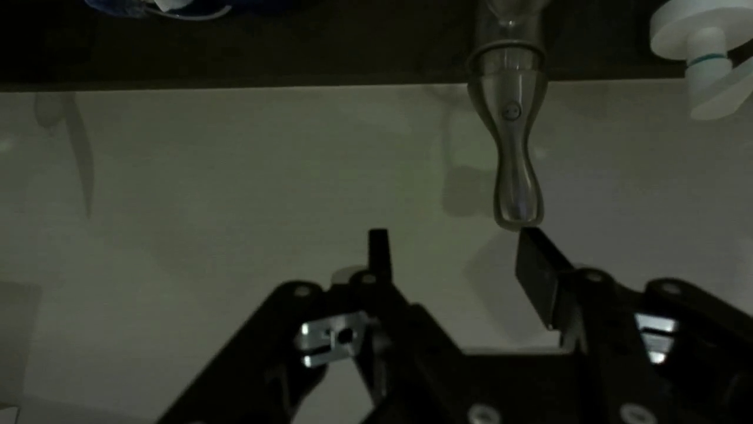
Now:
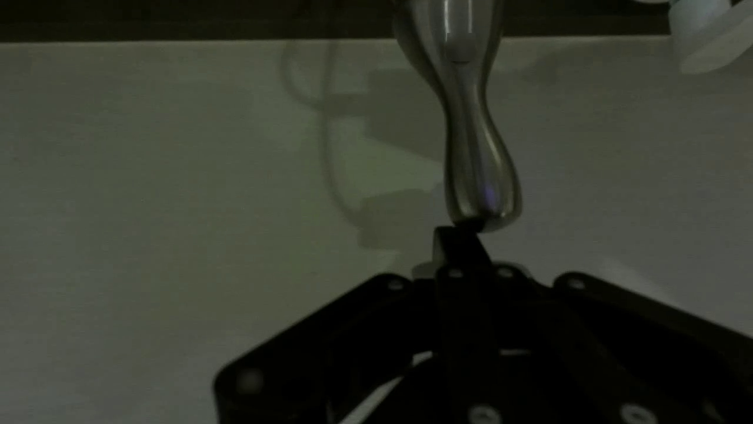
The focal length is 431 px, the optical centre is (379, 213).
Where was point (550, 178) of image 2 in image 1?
[600, 194]
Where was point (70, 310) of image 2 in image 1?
[237, 273]
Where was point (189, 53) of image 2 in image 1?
[322, 94]
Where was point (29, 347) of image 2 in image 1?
[211, 296]
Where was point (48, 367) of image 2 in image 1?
[222, 310]
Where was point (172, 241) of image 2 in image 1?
[304, 229]
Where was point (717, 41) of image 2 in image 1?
[713, 99]
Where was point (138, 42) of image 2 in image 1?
[288, 87]
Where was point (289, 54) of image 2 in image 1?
[393, 94]
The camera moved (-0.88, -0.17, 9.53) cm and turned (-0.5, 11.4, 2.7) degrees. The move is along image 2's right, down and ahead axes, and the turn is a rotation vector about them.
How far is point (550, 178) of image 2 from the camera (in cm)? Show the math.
Match in image 1: (600, 194)
Lens distortion: small
Without the rotation = (600, 194) rotated by (0.5, -11.4, -2.7) degrees = (500, 184)
Disparity in x = 500 − 550 = -50 px
Pixels from centre = 500 − 379 = 121 px
Depth = (focal length × move right − pixels from centre × move ahead) / disparity = (431 × (-0.88) − 121 × 9.53) / (-50) = (-379.28 − 1153.13) / (-50) = -1532.41 / (-50) = 30.6 cm
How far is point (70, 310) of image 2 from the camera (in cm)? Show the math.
Match in image 1: (237, 273)
Lens distortion: small
Without the rotation = (237, 273) rotated by (0.5, -11.4, -2.7) degrees = (137, 284)
Disparity in x = 137 − 70 = 67 px
Pixels from centre = 137 − 379 = -242 px
Depth = (focal length × move right − pixels from centre × move ahead) / disparity = (431 × (-0.88) − (-242) × 9.53) / 67 = (-379.28 − (-2306.26)) / 67 = 1926.98 / 67 = 28.8 cm
